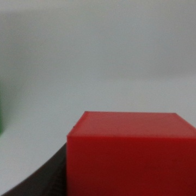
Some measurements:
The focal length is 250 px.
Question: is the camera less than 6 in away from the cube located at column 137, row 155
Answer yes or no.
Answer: yes

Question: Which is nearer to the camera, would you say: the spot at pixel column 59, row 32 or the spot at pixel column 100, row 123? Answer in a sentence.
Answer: The spot at pixel column 100, row 123 is closest.

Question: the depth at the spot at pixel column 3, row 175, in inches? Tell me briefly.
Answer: Close to 8.5 in.

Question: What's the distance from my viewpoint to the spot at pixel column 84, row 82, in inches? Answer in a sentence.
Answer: That's 8.1 in.

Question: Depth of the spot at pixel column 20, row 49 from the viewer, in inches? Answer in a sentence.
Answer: I'd say 8.2 in.

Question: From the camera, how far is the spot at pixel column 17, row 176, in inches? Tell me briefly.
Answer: Close to 8.4 in.

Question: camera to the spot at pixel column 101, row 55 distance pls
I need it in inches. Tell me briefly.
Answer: Somewhere near 7.9 in.

